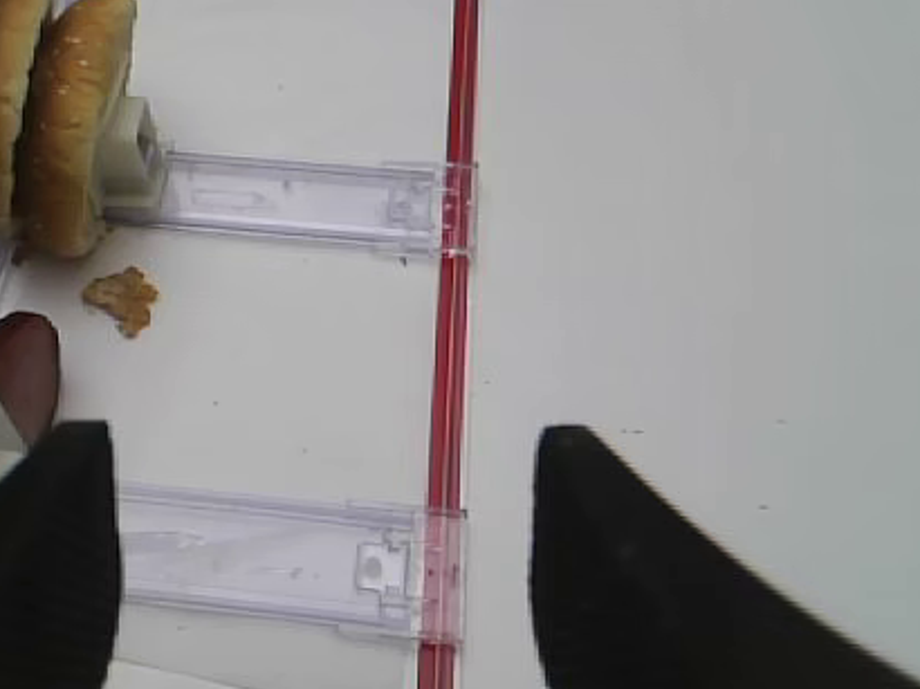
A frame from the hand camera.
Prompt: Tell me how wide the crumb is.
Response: 1.0 inches

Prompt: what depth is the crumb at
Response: 14.9 inches

